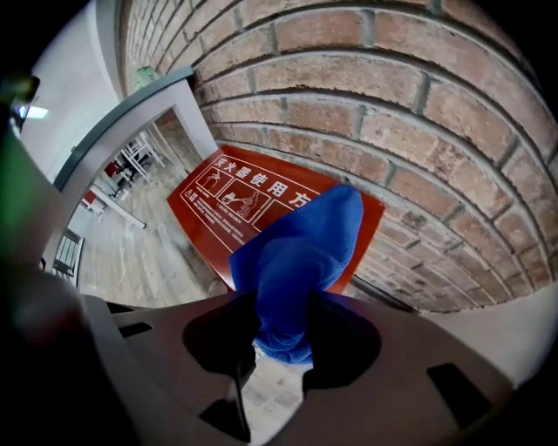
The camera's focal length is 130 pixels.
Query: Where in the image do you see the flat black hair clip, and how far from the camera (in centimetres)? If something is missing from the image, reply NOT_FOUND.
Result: NOT_FOUND
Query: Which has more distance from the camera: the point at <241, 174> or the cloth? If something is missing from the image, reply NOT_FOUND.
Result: the point at <241, 174>
